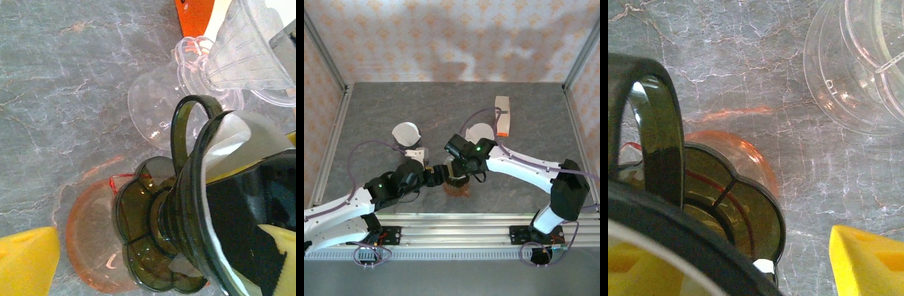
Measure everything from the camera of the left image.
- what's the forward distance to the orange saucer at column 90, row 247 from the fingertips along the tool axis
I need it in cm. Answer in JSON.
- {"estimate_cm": 8.9}
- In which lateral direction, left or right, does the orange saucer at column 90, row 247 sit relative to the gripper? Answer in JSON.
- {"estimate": "left"}
